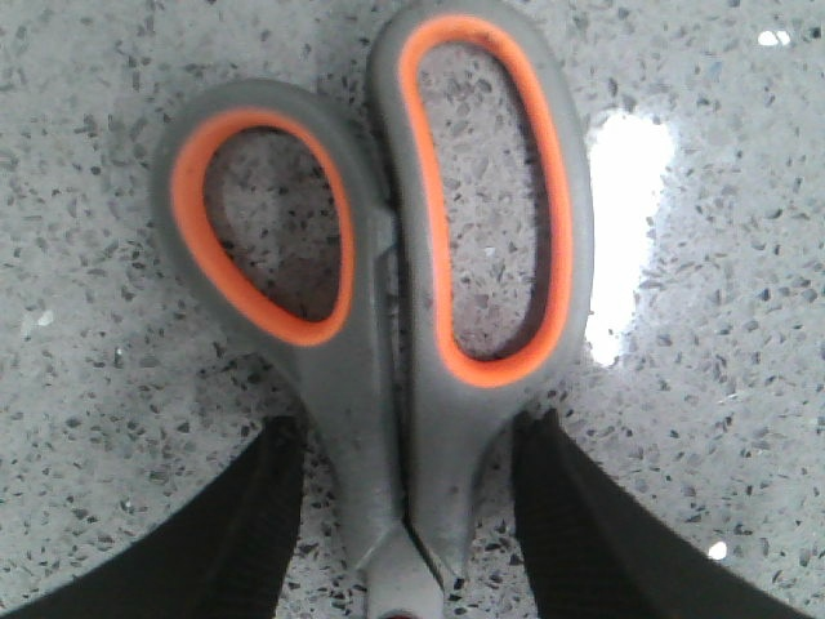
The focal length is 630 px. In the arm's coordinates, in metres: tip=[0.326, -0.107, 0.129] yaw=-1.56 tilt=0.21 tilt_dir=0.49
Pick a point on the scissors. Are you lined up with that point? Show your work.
Scissors: at (405, 525)
Spot straight below the gripper: (411, 461)
Offset right in the image ≈ 0.000 m
Offset up in the image ≈ -0.014 m
Image right, in the arm's axes = (cos(yaw), sin(yaw)) = (cos(-1.56), sin(-1.56)) = (0.011, -1.000)
Image up, in the arm's axes = (-sin(yaw), cos(yaw)) = (1.000, 0.011)
Move = offset right × image right + offset up × image up = 0.000 × (0.011, -1.000) + (-0.014) × (1.000, 0.011) = (-0.014, 0.000) m
Target = tip + move = (0.326, -0.107) + (-0.014, 0.000) = (0.312, -0.107) m
Length of the move = √((-0.014)² + 0.000²) = 0.014 m
Lined up (within 0.02 m)? 0.014 < 0.02, so yes
